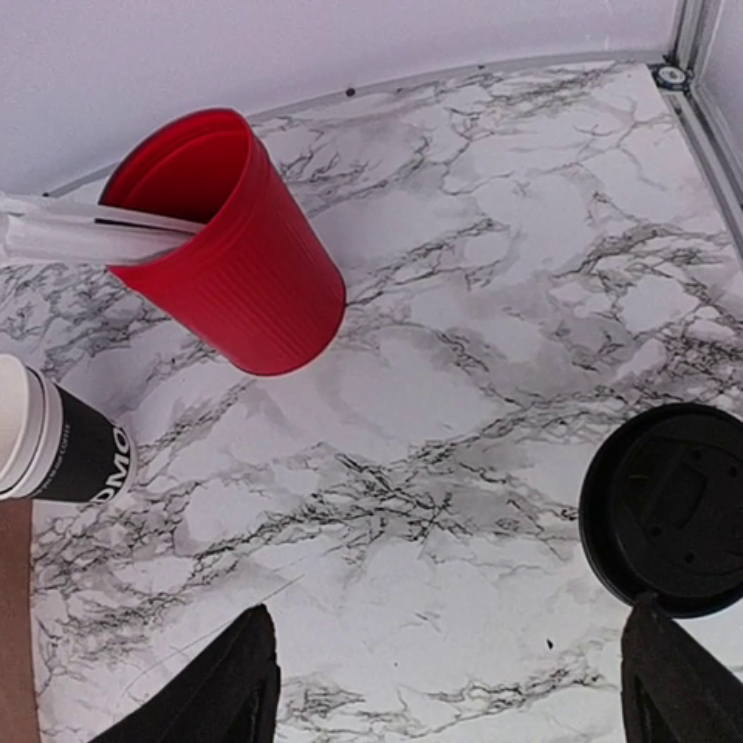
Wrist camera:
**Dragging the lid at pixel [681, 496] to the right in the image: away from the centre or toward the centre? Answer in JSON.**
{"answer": "away from the centre"}

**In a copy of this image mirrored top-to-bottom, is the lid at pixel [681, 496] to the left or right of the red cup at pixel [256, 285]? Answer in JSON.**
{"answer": "right"}

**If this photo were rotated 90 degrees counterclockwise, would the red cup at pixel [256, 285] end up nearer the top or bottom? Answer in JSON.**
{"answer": "bottom"}

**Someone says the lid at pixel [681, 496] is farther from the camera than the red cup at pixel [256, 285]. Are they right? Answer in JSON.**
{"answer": "no"}

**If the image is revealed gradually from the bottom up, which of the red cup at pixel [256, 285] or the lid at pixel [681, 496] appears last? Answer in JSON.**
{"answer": "the red cup"}

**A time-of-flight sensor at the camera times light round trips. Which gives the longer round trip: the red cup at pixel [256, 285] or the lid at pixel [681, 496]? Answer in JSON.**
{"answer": "the red cup"}

